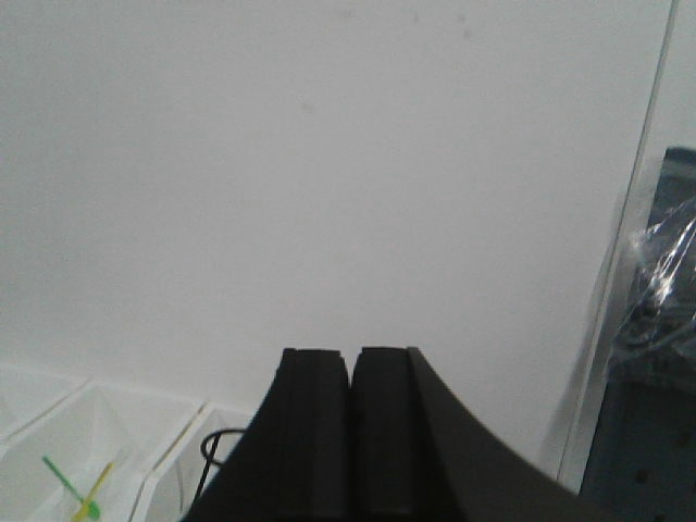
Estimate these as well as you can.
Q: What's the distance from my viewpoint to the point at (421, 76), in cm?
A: About 64.2 cm.
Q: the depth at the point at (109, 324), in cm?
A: About 71.8 cm.
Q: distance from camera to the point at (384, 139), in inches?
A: About 25.9 in.
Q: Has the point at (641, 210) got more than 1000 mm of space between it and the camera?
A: Nope.
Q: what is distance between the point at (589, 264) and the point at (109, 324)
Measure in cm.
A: About 61.6 cm.
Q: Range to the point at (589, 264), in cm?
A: About 66.2 cm.
